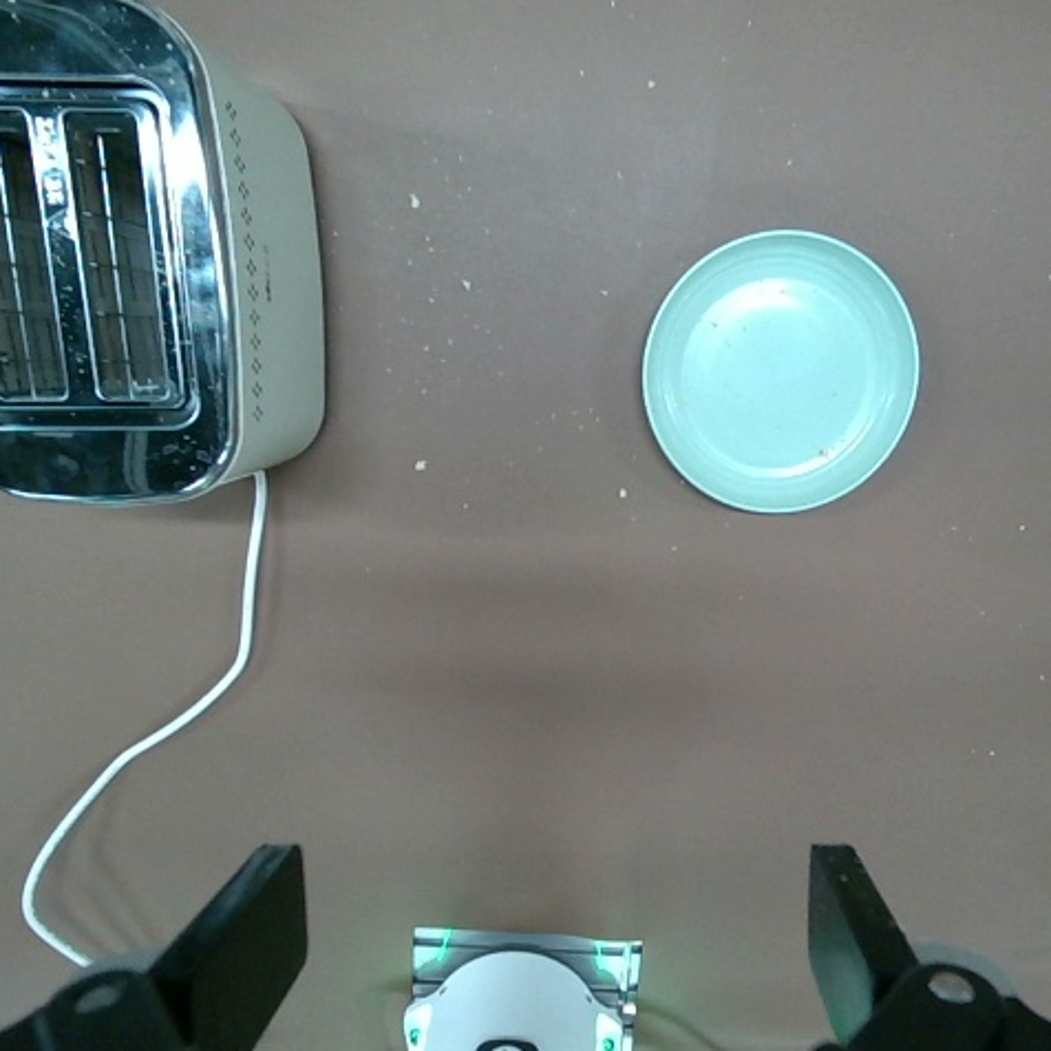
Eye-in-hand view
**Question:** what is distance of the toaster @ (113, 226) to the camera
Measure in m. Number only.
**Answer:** 0.442

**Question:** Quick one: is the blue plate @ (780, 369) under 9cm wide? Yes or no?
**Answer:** no

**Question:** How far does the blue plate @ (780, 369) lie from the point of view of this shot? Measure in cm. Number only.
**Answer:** 62.0

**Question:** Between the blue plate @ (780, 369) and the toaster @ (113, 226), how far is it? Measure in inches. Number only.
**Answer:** 16.6

